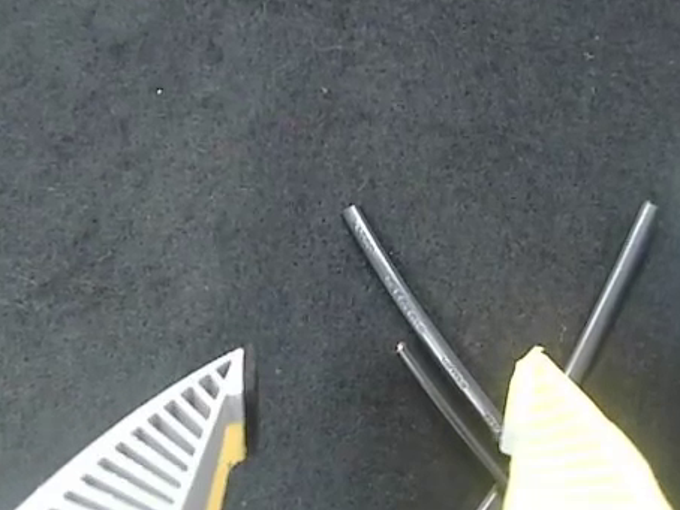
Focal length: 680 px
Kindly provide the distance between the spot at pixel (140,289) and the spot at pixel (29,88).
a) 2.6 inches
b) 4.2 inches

a

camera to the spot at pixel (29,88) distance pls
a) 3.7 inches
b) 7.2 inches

b

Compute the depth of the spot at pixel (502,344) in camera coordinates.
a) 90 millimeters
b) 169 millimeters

b

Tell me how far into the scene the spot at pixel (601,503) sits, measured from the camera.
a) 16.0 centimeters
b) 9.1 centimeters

b

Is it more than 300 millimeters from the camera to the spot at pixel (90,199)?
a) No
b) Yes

a

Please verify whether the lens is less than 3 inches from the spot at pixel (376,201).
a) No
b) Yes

a

